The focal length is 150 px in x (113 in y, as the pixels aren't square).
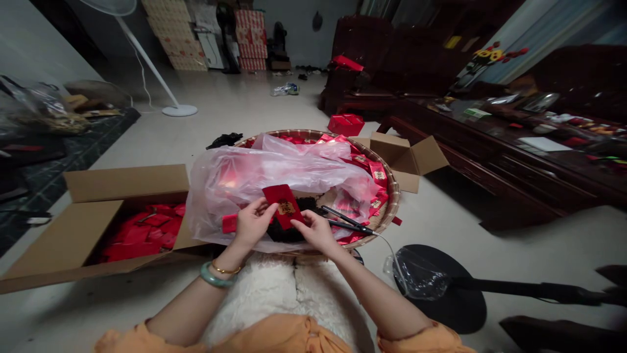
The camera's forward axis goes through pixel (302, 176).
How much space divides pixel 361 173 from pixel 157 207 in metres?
0.856

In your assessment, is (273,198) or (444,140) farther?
(444,140)

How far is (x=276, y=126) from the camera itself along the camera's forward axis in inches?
72.06

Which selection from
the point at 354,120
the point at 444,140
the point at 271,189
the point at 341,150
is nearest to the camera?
the point at 271,189

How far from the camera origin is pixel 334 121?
157.3 cm

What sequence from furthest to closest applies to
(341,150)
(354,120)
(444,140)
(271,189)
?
(354,120)
(444,140)
(341,150)
(271,189)

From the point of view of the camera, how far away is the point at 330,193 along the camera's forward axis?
0.545m

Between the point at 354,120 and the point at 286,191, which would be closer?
the point at 286,191

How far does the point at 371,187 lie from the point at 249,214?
357 mm

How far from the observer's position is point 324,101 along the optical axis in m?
2.016

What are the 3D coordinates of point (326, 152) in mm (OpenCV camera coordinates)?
(85, -113, 552)

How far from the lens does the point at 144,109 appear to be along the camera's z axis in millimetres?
1634

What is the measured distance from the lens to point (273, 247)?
350 millimetres

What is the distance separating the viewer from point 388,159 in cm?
114.8

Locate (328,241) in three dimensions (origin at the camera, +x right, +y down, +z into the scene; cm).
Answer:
(5.1, 17.2, 30.3)

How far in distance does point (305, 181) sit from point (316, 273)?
321 mm

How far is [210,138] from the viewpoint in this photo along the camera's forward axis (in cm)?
148.8

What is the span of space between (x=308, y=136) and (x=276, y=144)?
31.0 cm

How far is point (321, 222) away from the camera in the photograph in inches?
12.72

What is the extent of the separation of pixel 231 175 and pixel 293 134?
1.633 feet

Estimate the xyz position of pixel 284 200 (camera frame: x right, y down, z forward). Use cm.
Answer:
(-3.7, 6.7, 32.1)

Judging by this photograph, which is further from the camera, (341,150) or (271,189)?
(341,150)

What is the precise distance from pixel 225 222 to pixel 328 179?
0.302 meters
